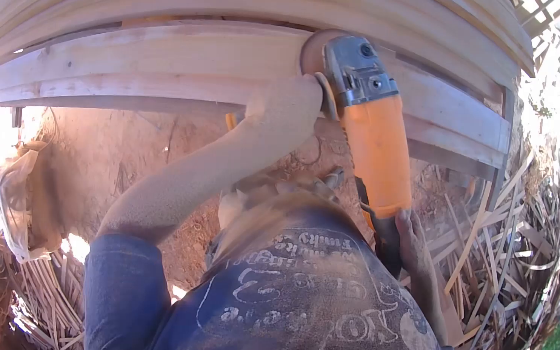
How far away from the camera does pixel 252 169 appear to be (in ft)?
0.79

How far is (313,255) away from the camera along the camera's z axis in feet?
0.88

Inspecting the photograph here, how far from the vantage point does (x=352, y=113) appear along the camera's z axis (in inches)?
10.91

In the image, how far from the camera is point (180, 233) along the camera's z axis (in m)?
1.34

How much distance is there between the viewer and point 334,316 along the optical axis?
0.18 metres

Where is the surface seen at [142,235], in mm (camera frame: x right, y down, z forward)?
(-155, 71, 226)

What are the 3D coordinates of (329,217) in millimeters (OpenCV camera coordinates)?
(82, 69, 367)

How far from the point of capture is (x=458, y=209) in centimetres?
133.3

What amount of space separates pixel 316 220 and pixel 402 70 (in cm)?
34.0

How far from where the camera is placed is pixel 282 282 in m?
0.20

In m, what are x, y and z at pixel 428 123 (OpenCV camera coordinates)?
(0.316, -0.106, 0.407)

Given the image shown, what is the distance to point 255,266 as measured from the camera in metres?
0.22

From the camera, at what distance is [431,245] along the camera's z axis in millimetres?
1417

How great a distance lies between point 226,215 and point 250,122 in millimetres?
315

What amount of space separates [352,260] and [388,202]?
98 millimetres

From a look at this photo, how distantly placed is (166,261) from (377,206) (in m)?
1.49
